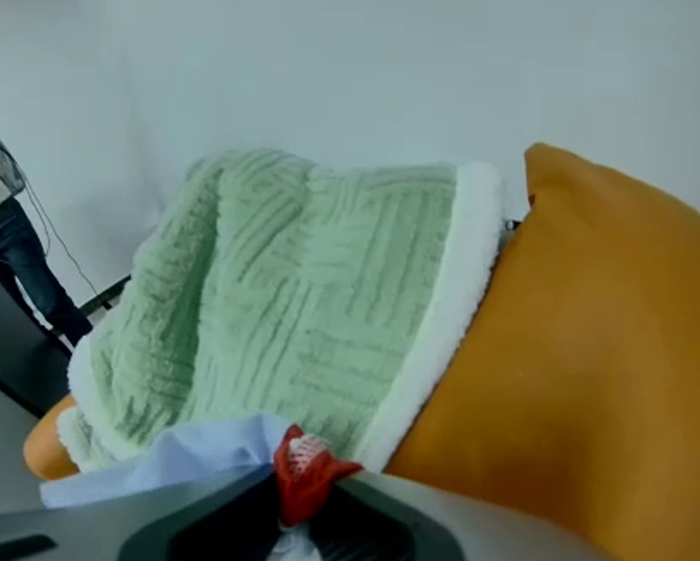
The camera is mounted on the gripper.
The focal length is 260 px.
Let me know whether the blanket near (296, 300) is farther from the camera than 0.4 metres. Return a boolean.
false
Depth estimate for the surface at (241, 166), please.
0.230 metres
